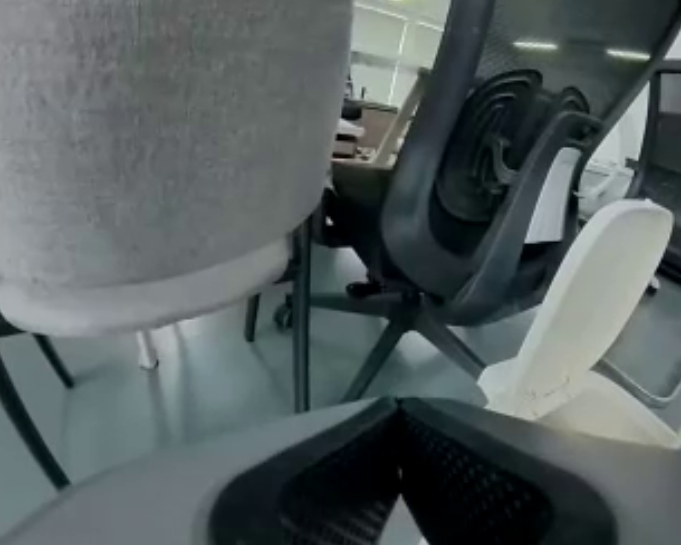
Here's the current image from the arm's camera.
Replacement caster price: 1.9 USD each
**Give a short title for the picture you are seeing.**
Office chairs seen from a gripper

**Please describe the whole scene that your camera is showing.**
The view is of an indoor space that looks like an office, with several seats on a smooth, pale floor. A grey fabric seat fills the upper left, a dark mesh-backed swivel chair stands beyond it, and a white curved piece of furniture is on the right. Your own gripper, with dark textured fingers, shows at the bottom.

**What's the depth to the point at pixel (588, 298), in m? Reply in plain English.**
Seen from the camera, the point at pixel (588, 298) lies at a depth of 0.269 m.

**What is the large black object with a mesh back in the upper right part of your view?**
An office swivel chair

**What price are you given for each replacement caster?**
1.9 USD

